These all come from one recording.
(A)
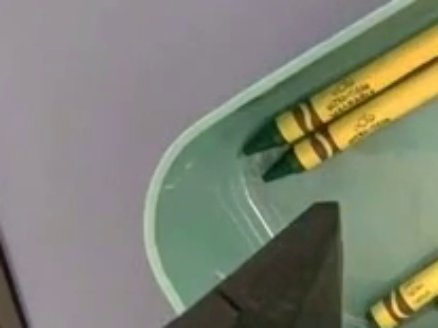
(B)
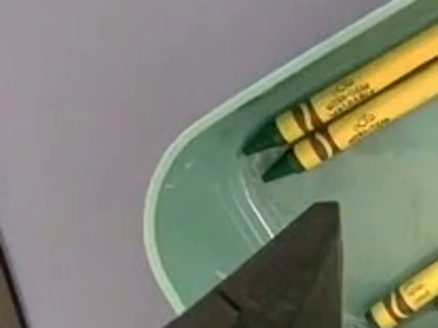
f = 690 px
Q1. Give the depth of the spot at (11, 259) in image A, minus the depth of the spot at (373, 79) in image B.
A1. 49 mm.

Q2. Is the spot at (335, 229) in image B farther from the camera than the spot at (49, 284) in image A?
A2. No.

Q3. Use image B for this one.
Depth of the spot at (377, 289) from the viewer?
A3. 215 mm.

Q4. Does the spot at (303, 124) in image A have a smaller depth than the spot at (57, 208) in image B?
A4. Yes.

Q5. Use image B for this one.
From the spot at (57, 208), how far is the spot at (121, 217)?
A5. 20 mm.

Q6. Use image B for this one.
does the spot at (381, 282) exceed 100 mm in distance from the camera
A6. Yes.

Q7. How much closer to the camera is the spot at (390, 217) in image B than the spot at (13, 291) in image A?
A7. 33 mm.

